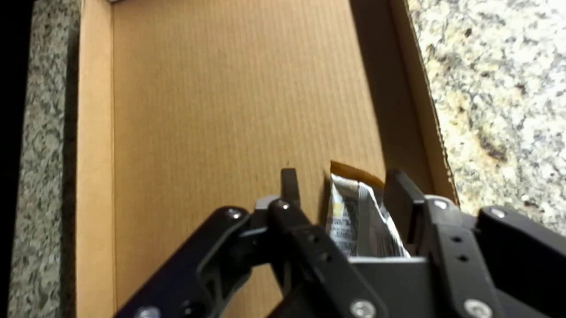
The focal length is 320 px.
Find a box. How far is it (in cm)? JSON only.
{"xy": [239, 88], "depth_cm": 32.9}
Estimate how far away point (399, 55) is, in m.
0.292
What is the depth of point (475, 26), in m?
0.284
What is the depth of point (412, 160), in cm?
27.4
